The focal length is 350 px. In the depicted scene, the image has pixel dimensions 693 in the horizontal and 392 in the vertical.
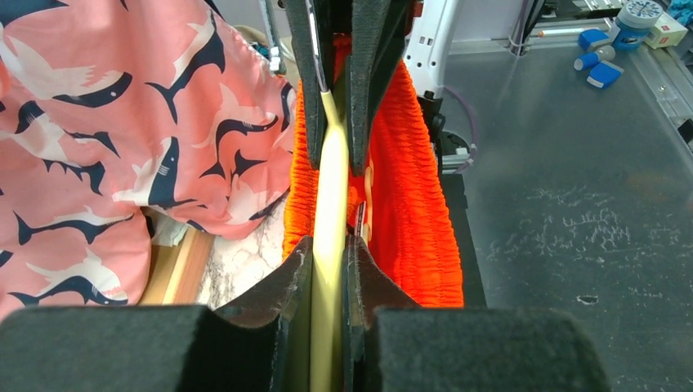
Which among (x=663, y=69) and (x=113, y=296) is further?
(x=663, y=69)

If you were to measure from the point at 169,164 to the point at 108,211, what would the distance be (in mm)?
96

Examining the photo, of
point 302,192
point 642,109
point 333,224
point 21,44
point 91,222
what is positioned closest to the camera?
point 333,224

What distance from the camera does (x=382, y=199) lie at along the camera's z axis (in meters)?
0.25

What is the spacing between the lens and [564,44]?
734 mm

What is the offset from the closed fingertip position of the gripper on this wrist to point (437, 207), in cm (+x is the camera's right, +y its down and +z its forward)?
(6.6, -1.4, 9.0)

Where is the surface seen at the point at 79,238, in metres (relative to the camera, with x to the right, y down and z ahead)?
(-0.350, 0.050, 0.453)

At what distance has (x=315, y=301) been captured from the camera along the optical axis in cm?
11.6

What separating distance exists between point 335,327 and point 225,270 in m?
0.46

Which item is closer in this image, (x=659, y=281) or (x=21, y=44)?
(x=21, y=44)

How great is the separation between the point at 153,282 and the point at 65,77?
12.24 inches

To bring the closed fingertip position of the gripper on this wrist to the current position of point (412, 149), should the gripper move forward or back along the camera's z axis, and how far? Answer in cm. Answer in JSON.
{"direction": "forward", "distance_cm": 8.8}

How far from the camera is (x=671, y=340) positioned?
43.8 cm

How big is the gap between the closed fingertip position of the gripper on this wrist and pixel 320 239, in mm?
24

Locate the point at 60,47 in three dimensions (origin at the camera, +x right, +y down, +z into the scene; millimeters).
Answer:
(-241, -127, 292)

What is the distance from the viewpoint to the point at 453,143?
2.029ft

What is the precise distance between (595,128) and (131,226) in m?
0.75

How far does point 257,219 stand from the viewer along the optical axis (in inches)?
21.46

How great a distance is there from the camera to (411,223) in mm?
244

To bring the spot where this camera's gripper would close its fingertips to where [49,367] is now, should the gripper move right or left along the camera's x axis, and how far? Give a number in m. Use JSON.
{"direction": "left", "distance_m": 0.019}

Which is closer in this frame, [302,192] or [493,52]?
[302,192]

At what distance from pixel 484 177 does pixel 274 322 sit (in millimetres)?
571

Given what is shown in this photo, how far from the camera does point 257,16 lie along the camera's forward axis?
713 mm

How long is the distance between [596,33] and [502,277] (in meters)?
0.57

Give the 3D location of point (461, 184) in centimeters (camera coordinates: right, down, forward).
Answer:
(18.1, -2.5, 57.4)

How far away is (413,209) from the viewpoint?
24.3 cm

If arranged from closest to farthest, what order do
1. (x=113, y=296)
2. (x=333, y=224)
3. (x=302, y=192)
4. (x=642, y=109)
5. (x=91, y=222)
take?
1. (x=333, y=224)
2. (x=302, y=192)
3. (x=91, y=222)
4. (x=113, y=296)
5. (x=642, y=109)
